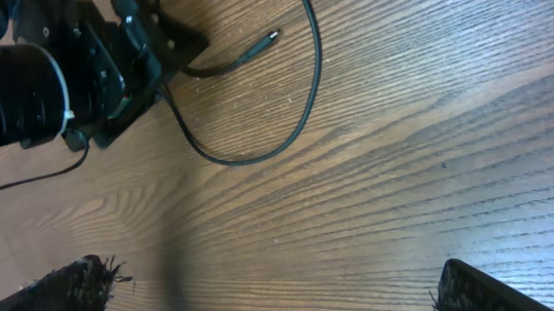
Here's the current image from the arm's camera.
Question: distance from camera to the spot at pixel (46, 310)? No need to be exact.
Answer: Approximately 7cm.

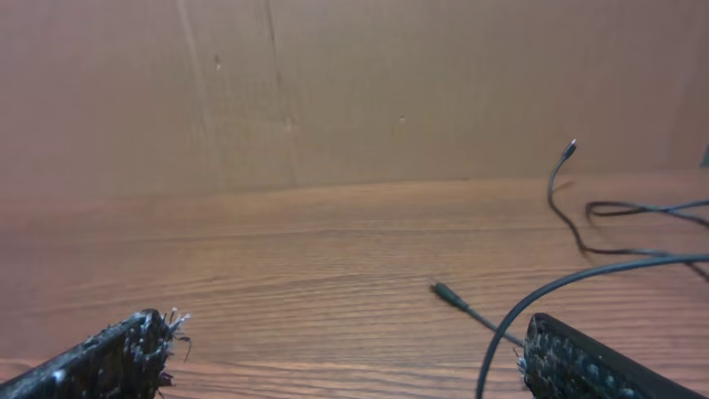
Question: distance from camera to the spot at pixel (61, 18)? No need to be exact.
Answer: Approximately 57cm.

